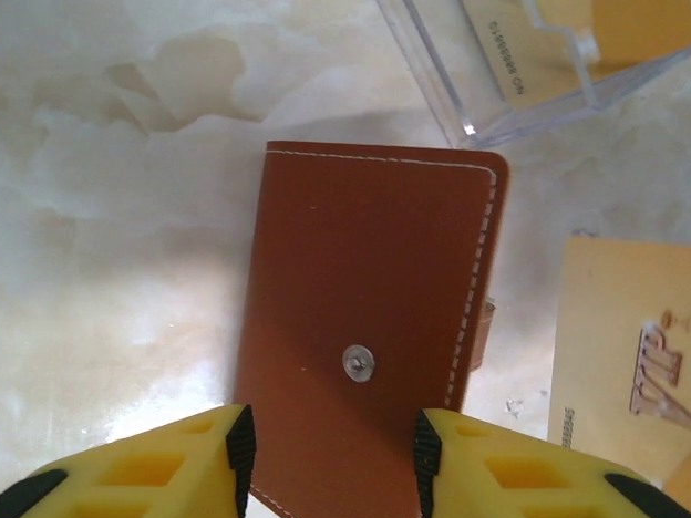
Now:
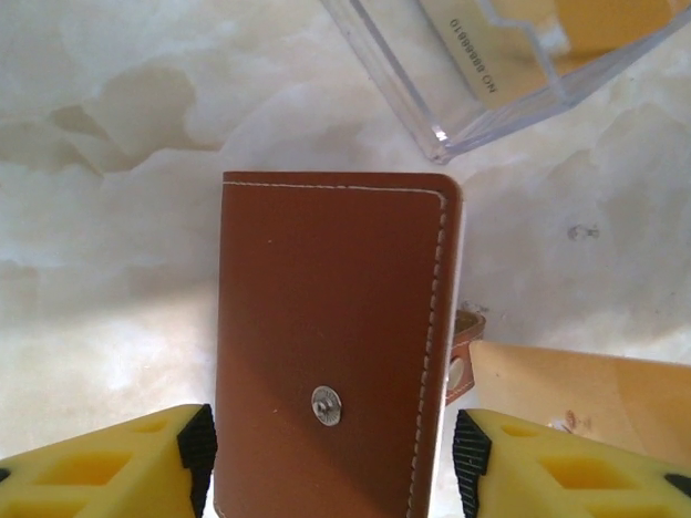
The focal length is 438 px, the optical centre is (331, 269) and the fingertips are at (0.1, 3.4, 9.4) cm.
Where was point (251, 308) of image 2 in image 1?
[290, 270]
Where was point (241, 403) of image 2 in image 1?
[269, 362]
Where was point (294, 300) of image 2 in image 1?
[337, 263]
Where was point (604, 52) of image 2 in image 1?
[631, 65]
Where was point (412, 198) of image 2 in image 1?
[463, 173]
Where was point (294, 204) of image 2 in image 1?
[345, 173]
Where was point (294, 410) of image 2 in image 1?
[324, 367]
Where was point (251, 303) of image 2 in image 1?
[290, 266]
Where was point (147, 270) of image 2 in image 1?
[182, 231]
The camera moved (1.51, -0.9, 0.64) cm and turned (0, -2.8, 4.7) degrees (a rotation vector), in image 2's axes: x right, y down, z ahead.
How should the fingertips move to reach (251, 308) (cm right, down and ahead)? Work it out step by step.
In image 1: (290, 270)
Lens distortion: small
Without the rotation = (290, 270) rotated by (0, 2.8, -4.7) degrees = (312, 272)
Parallax in x = 312 - 251 = 61 px
Pixels from centre = 312 - 331 = -19 px
Depth = (focal length × move right - pixels from centre × move ahead) / parallax = (438 × 1.51 - (-19) × 0.64) / 61 = (661.38 - (-12.16)) / 61 = 673.54 / 61 = 11.0 cm
Right of the camera = (x - centre x) × depth / focal length = (251 - 331) × 11.0 / 438 = -2.0 cm
Down from the camera = (y - centre y) × depth / focal length = (308 - 269) × 11.0 / 438 = 1.0 cm
From the fingertips = (right, down, depth) - fingertips = (-2.0, 1.0, 11.0) - (0.1, 3.4, 9.4) = (-2.1, -2.4, 1.6) cm
Would closing now pinch that exact spot? no
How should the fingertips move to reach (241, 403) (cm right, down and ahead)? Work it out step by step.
In image 1: (269, 362)
Lens distortion: small
Without the rotation = (269, 362) rotated by (0, 2.8, -4.7) degrees = (298, 365)
Parallax in x = 298 - 241 = 57 px
Pixels from centre = 298 - 331 = -33 px
Depth = (focal length × move right - pixels from centre × move ahead) / parallax = (438 × 1.51 - (-33) × 0.64) / 57 = (661.38 - (-21.12)) / 57 = 682.5 / 57 = 12.0 cm
Right of the camera = (x - centre x) × depth / focal length = (241 - 331) × 12.0 / 438 = -2.5 cm
Down from the camera = (y - centre y) × depth / focal length = (403 - 269) × 12.0 / 438 = 3.7 cm
From the fingertips = (right, down, depth) - fingertips = (-2.5, 3.7, 12.0) - (0.1, 3.4, 9.4) = (-2.6, 0.3, 2.6) cm
Would closing now pinch that exact spot? no
